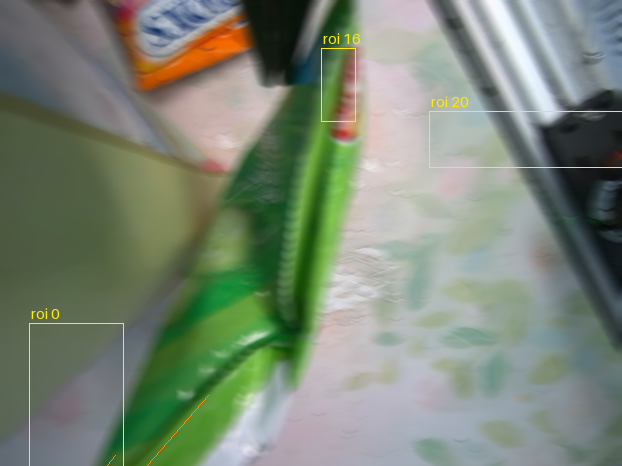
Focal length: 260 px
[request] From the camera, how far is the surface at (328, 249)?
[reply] 3.1 inches
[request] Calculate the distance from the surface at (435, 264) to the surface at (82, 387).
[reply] 15.7 inches
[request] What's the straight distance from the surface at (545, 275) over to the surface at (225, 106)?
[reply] 14.2 inches
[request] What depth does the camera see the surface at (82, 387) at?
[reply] 10.6 inches
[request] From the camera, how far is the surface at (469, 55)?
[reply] 10.3 inches
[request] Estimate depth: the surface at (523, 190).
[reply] 11.2 inches
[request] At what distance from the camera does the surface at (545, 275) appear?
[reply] 11.7 inches
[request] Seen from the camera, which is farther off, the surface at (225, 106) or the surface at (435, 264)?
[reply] the surface at (435, 264)
